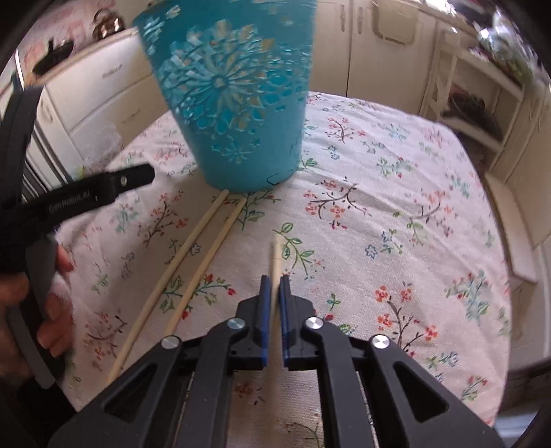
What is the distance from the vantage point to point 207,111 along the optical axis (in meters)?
0.108

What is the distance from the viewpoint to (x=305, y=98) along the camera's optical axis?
0.436 ft

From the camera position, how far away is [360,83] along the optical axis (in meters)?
0.745

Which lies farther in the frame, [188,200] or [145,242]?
[188,200]

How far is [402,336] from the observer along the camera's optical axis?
0.100 meters

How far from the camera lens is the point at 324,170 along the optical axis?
185 millimetres

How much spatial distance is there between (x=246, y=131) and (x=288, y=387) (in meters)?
0.154

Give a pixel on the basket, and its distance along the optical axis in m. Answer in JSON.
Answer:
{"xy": [234, 103], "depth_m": 0.105}

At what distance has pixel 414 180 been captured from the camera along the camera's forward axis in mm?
174

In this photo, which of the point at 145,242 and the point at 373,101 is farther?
the point at 373,101

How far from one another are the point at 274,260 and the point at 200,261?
0.169 ft

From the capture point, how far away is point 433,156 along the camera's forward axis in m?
0.194

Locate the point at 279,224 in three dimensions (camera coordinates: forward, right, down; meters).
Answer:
(0.155, 0.003, -0.005)

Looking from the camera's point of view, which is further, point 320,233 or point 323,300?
point 320,233

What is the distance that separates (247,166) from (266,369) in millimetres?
136

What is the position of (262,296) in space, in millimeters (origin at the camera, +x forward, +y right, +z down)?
(99, -6, 32)

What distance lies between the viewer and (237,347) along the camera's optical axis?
0.068 meters

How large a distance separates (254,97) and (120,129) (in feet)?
4.110

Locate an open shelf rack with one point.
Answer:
(465, 103)
